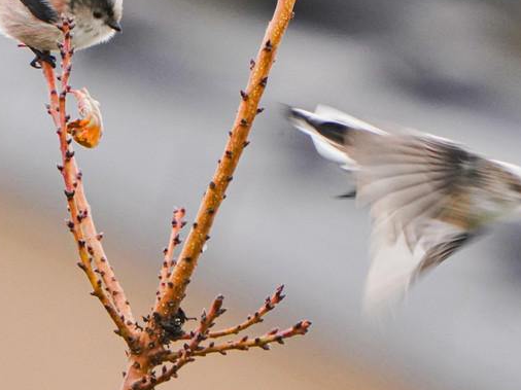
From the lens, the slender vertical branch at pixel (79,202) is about 71.4 centimetres away.
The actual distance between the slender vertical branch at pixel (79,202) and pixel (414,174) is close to 24.9 centimetres.
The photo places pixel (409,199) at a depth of 86.0 centimetres.
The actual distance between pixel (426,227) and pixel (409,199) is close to 2.3 centimetres.
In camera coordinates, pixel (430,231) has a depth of 86.9 centimetres.
